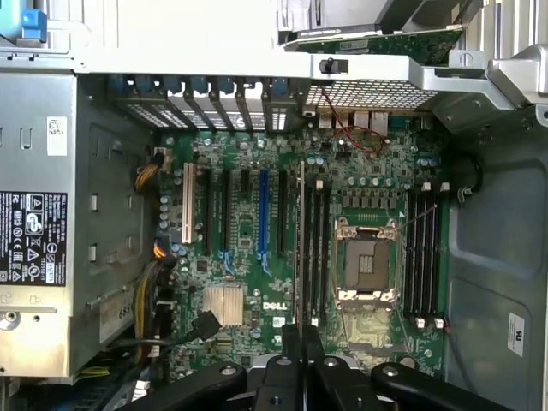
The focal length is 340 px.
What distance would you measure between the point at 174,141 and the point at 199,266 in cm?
14.2

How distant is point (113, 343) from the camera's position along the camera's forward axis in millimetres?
294

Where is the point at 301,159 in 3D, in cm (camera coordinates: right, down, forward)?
(3.2, -5.5, 37.5)

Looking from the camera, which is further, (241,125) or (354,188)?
(354,188)

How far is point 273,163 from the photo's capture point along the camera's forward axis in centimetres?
37.6

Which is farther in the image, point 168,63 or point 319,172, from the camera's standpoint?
point 319,172

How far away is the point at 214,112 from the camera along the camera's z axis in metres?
0.304

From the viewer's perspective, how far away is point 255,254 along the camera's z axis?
1.240 feet

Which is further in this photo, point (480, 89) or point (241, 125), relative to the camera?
point (241, 125)

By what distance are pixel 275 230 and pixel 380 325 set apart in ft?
0.526

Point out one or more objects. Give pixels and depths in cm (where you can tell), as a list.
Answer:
- ram [300,240]
- CPU socket [366,266]: 37.6 cm

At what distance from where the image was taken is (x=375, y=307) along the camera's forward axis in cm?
36.9

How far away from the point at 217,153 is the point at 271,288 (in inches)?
6.42

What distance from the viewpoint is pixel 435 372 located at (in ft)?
1.243

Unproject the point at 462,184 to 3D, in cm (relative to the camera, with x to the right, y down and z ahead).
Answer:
(20.0, -2.6, 35.4)

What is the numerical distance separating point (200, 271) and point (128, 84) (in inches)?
8.15

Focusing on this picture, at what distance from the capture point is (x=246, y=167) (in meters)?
0.375

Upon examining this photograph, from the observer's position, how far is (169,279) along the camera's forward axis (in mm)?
372
